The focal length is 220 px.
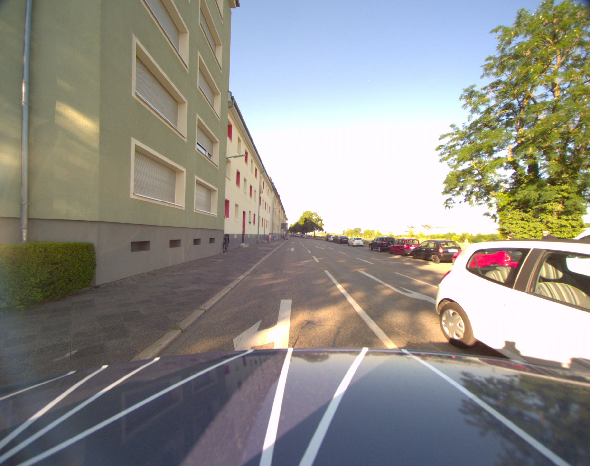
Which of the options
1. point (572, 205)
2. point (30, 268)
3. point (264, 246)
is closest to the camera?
point (30, 268)

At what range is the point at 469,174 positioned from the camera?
17.0 metres

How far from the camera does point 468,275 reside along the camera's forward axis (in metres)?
2.94

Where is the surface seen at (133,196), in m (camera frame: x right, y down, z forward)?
(-5.10, -1.15, 6.88)

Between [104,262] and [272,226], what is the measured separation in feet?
129

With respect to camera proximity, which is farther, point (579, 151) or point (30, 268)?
point (579, 151)

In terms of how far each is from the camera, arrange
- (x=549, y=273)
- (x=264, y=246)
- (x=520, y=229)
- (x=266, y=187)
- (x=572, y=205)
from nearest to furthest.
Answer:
(x=549, y=273) → (x=572, y=205) → (x=520, y=229) → (x=264, y=246) → (x=266, y=187)

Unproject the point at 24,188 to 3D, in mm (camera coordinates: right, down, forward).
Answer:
(-5632, -910, 4502)

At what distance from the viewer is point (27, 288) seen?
12.2 ft

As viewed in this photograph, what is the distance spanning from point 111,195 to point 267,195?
33.5 metres

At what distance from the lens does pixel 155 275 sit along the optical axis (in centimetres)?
748

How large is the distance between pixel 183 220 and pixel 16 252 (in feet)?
17.7

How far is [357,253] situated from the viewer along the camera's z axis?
2062 centimetres

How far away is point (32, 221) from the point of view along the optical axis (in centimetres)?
457

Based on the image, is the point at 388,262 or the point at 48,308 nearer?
the point at 48,308

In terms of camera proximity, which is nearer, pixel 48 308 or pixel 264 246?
pixel 48 308

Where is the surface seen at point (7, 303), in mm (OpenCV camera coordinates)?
(-4621, 1122, 3430)

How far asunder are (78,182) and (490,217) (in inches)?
996

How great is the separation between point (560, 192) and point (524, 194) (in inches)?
78.3

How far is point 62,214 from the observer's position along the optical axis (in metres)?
4.85

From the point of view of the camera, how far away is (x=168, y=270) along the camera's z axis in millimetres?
8396

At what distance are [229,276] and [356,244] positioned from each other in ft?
93.7

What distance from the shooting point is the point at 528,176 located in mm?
15186
